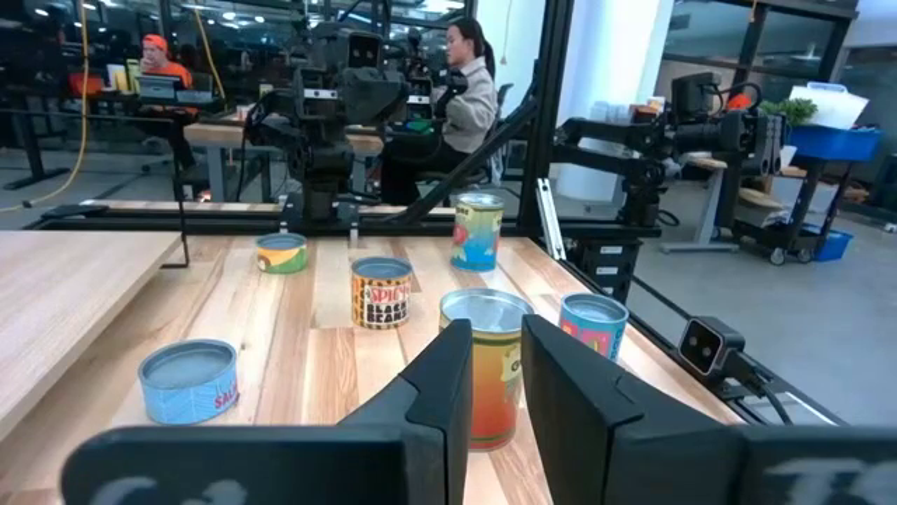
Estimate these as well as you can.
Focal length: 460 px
Guess how far the small salmon can at <282, 246> is from the lens. Write numbers in words.
fifty-nine centimetres
Any idea how wide the small salmon can at <282, 246> is? Write numbers in words.
six centimetres
